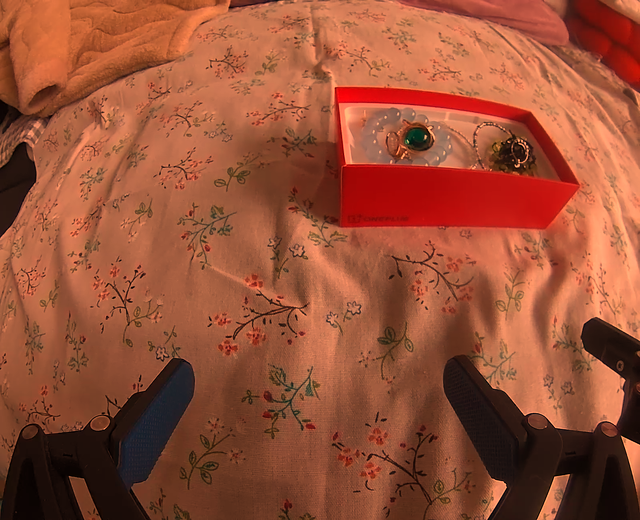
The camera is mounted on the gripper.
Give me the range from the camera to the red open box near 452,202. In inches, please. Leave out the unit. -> 7.0
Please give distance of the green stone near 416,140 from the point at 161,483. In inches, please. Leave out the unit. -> 10.7
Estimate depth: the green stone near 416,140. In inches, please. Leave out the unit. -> 7.2
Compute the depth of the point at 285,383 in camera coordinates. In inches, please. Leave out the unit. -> 6.1
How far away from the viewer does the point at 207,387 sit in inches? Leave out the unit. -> 6.1
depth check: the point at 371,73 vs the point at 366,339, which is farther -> point at 371,73
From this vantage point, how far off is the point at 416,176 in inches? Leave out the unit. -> 6.3
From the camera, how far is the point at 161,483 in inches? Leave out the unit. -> 4.8
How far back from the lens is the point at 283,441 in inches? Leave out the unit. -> 5.5
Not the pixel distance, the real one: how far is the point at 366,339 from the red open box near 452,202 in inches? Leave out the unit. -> 4.1
